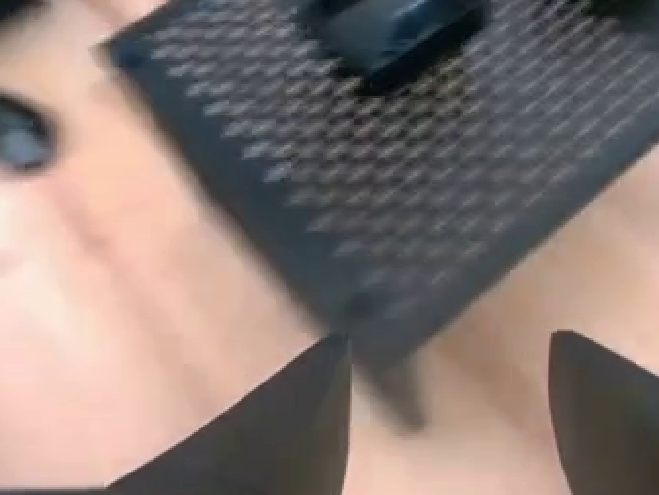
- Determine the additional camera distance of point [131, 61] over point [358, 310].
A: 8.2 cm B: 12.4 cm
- A
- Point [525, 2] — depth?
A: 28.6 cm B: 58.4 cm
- A
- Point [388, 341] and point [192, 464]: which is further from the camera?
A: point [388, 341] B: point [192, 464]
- A
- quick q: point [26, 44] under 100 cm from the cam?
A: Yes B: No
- A
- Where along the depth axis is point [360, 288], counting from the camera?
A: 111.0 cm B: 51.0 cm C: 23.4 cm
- C
